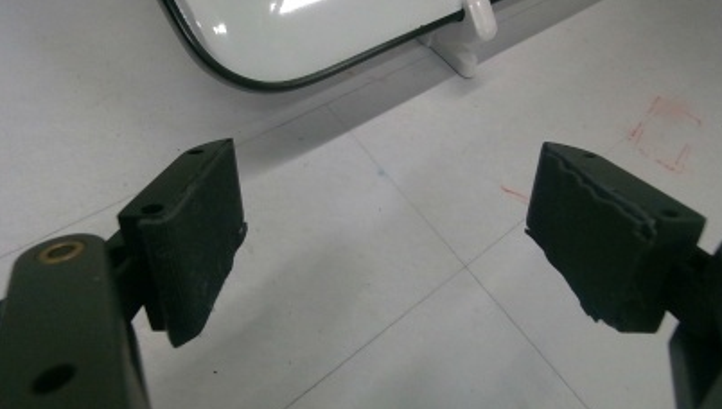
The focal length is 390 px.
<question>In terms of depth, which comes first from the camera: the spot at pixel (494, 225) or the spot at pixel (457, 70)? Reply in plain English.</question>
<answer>Comparing the spot at pixel (494, 225) and the spot at pixel (457, 70), the smaller distance from the camera belongs to the spot at pixel (494, 225).</answer>
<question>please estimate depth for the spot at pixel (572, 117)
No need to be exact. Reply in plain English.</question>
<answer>Judging by eye, the spot at pixel (572, 117) is 7 in from the camera.</answer>
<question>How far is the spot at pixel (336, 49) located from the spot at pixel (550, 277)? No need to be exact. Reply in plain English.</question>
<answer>A string stretched from the spot at pixel (336, 49) to the spot at pixel (550, 277) would measure 5 in.</answer>
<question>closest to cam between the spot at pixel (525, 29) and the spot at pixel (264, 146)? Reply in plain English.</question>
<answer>In the depth comparison of the spot at pixel (525, 29) and the spot at pixel (264, 146), the closer one is the spot at pixel (264, 146).</answer>
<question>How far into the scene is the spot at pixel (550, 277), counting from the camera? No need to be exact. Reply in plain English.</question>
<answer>The camera sees the spot at pixel (550, 277) at a depth of 6 in.</answer>
